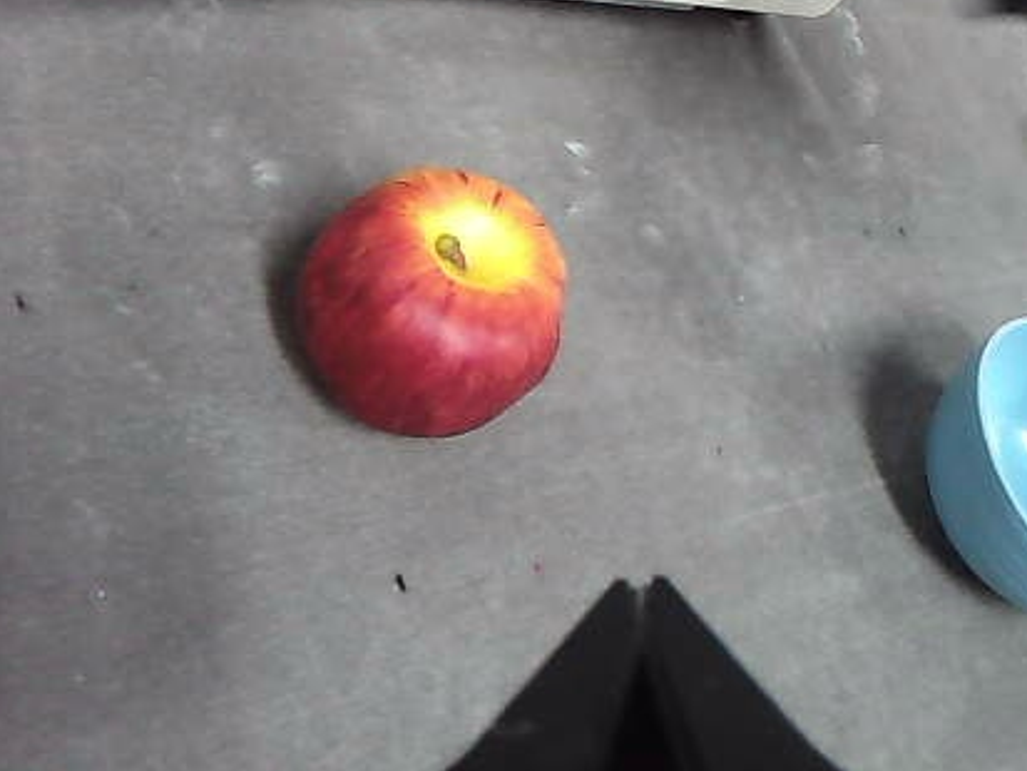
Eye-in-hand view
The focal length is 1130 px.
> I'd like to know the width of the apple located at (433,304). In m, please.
Around 0.078 meters, I'd say.
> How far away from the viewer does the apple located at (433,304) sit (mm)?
294 millimeters or so.
